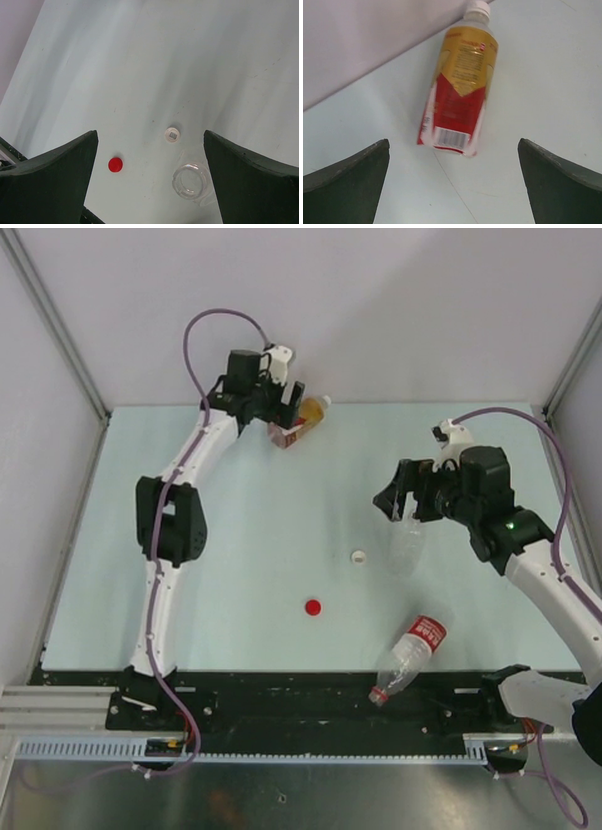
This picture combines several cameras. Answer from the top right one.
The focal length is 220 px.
How far off is the desk at pixel (567, 65) from whoever took this picture?
[a] 28 cm
[b] 13 cm
[a] 28 cm
Give me the range from the camera to pixel (469, 63).
[a] 40 cm
[b] 24 cm
[b] 24 cm
Can you measure the desk at pixel (567, 65) to pixel (438, 179)?
[a] 10 cm
[b] 101 cm
[c] 22 cm
[d] 47 cm
[c] 22 cm
Would you say pixel (515, 127) lies more than 70 cm from where the camera is?
[a] No
[b] Yes
[a] No
Between pixel (515, 127) and pixel (450, 176), how far is it?
[a] 5 cm
[b] 10 cm
[b] 10 cm
Tell me how far into the scene pixel (441, 197) sits, measured from the camera.
[a] 15 cm
[b] 27 cm
[b] 27 cm
What's the distance between pixel (404, 118) and pixel (441, 197)?
[a] 46 cm
[b] 11 cm
[c] 5 cm
[d] 23 cm
[b] 11 cm
Looking at this photo, what's the depth of pixel (404, 118)?
[a] 17 cm
[b] 47 cm
[c] 28 cm
[c] 28 cm
